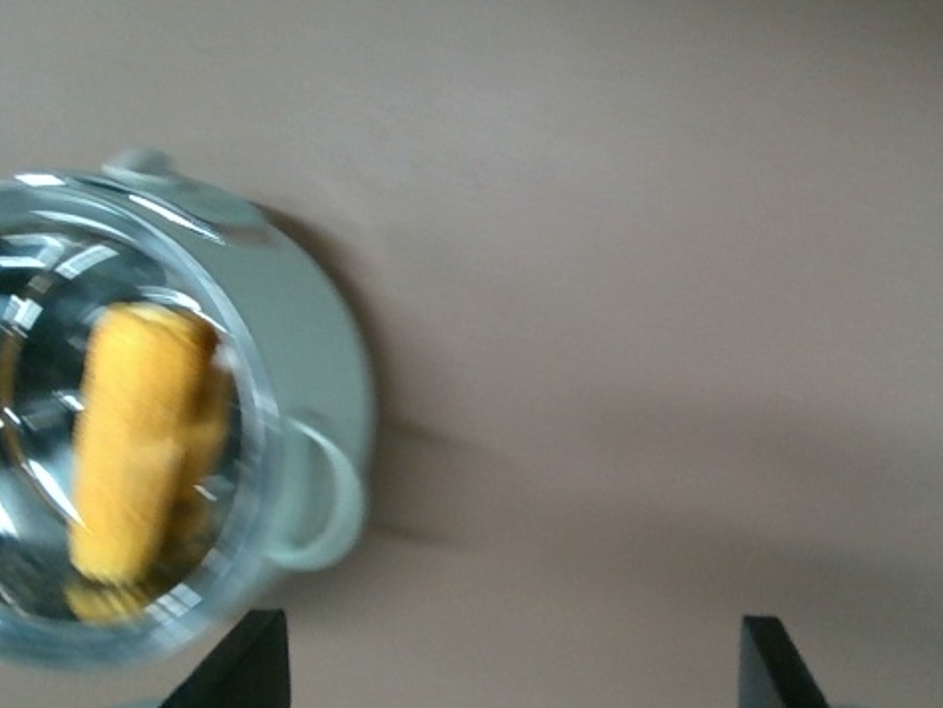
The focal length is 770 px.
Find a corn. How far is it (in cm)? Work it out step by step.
Pixel: (150, 354)
Edge pixels: (90, 577), (161, 309)
Apparent size = √((161 − 90)² + (577 − 309)²) = 277 px
True size ≈ 15.0 cm
Distance = focal length × true size ÷ apparent size = 770 × 15.0 ÷ 277 = 41.7 cm
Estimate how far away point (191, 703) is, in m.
0.12
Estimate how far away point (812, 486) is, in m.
0.46
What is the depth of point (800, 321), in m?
0.45
